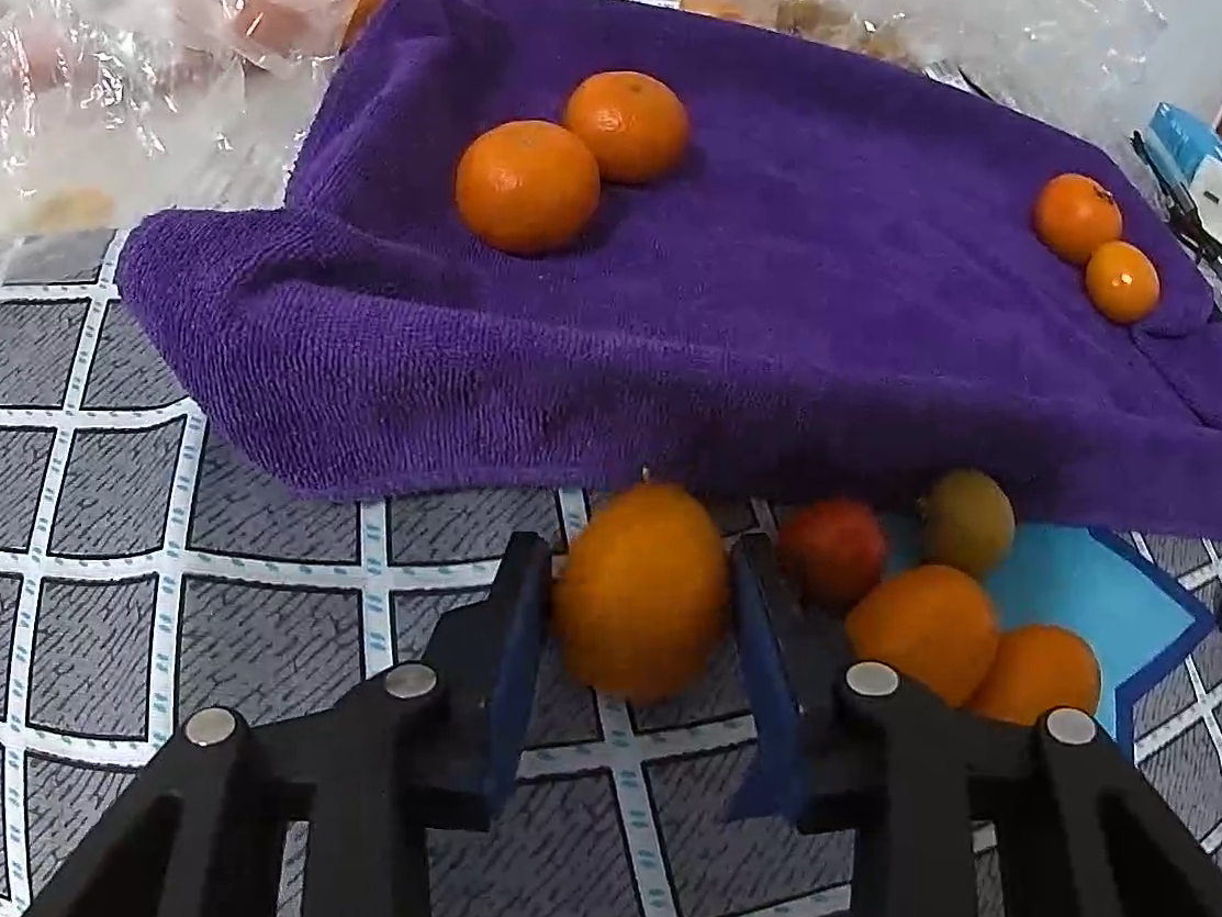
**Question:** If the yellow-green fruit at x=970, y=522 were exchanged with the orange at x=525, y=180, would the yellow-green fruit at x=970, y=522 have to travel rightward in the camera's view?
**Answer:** no

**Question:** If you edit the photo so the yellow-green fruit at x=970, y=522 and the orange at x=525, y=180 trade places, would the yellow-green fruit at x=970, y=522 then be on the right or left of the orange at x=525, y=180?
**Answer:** left

